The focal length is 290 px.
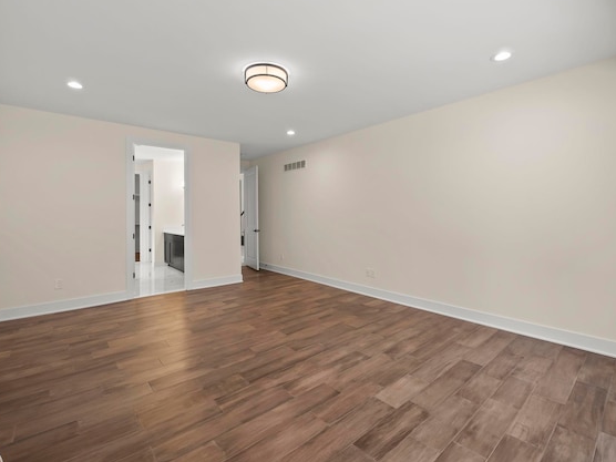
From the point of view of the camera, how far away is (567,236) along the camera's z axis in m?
2.79

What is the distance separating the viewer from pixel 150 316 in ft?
13.0

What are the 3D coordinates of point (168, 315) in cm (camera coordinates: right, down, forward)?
(-182, 110, 400)

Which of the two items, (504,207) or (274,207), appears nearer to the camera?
(504,207)

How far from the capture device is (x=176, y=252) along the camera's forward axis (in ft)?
23.1

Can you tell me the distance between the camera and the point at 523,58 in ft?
8.19

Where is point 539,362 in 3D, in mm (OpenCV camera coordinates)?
(2054, 1162, 2543)

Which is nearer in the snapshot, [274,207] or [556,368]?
[556,368]

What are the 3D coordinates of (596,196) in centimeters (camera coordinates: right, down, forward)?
(273, -33, 261)

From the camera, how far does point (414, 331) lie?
3.28m

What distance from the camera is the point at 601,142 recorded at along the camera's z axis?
256 cm

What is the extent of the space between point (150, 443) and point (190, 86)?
3.15 metres

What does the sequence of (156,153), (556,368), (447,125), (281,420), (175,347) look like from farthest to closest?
1. (156,153)
2. (447,125)
3. (175,347)
4. (556,368)
5. (281,420)

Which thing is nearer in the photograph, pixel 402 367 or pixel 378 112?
pixel 402 367

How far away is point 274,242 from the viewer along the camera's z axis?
6.99 metres

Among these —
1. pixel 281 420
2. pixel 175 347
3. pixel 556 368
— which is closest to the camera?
pixel 281 420

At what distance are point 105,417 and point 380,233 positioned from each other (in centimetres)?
378

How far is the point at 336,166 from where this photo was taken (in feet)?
17.4

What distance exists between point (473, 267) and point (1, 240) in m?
5.93

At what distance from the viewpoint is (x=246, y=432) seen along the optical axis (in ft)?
6.02

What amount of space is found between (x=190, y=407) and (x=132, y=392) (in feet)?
1.75

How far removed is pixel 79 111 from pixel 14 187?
127 centimetres

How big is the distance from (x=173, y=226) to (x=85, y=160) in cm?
362
